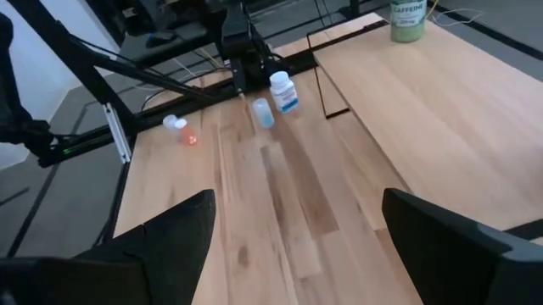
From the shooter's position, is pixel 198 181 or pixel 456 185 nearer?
pixel 456 185

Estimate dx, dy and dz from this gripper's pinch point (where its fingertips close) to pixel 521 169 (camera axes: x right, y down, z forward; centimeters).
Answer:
(20.6, -0.4, 13.1)

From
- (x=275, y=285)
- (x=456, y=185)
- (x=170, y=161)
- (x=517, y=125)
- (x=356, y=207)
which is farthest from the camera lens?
(x=170, y=161)

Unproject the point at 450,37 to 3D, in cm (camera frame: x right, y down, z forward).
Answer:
(25.8, -17.1, 40.2)

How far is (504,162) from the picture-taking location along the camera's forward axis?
25.1cm

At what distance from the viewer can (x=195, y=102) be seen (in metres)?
0.724

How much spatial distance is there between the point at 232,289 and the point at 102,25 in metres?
3.843

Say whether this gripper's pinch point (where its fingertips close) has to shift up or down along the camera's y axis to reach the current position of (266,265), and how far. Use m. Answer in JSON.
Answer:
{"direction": "down", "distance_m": 0.145}

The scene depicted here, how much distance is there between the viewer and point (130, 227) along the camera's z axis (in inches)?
20.37

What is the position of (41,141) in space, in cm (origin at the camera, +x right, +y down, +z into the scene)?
(-60.6, -3.1, 70.1)

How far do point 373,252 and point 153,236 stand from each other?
362mm

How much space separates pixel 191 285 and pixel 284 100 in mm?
537

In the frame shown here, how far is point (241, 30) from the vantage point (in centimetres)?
61.5

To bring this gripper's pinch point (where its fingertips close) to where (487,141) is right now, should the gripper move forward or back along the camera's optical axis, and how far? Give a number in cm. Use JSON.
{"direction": "forward", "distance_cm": 16.3}

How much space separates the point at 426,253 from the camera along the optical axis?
80 millimetres

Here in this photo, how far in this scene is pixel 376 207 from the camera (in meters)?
0.412

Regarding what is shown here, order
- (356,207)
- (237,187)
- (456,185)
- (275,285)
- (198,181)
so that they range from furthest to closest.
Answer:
1. (198,181)
2. (237,187)
3. (356,207)
4. (275,285)
5. (456,185)

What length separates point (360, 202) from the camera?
424 millimetres

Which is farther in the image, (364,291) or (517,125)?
(364,291)

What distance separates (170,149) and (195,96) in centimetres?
15.8

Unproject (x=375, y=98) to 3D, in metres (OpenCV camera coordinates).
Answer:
(0.130, -0.072, 0.360)

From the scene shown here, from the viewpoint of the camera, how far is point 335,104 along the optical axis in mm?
594

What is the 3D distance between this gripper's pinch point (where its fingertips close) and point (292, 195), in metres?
0.363

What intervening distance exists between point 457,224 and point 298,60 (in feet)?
2.339

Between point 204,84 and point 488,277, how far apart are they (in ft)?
2.672

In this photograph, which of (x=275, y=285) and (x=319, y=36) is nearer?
(x=275, y=285)

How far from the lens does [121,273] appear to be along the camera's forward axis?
0.051 m
